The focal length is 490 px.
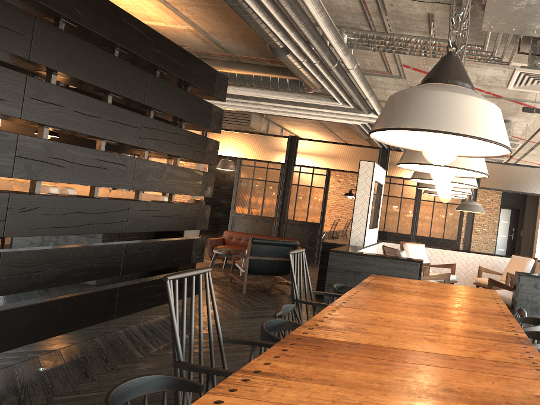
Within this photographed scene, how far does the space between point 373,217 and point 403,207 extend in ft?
11.6

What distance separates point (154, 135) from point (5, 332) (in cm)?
204

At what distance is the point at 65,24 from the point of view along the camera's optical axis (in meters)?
4.30

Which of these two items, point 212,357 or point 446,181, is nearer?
point 446,181

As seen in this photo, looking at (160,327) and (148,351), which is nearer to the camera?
(148,351)

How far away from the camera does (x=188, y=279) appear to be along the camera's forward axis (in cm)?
620

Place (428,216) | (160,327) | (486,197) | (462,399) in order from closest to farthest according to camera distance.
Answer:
(462,399) < (160,327) < (428,216) < (486,197)

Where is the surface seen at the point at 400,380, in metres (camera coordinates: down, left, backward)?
(0.63, -0.44, -1.69)

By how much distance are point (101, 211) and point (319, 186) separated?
7.51 meters

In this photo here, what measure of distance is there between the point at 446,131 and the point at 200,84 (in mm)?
5113

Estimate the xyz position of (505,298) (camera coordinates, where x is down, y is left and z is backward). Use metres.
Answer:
(1.33, -3.12, -6.18)

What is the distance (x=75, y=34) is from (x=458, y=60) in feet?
13.2

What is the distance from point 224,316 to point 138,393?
417cm

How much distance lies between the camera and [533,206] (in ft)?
48.5

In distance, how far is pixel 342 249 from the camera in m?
6.51

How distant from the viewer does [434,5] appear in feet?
12.6

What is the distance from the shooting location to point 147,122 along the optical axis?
5.12m

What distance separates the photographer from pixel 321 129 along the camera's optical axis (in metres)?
11.8

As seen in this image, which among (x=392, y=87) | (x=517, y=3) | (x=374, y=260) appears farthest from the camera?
(x=392, y=87)

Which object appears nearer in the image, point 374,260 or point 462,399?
point 462,399

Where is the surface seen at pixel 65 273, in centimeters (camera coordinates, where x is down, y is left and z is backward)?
(54, 146, -445)

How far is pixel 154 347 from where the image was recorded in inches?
186

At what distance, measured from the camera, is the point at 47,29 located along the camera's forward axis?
3995 mm
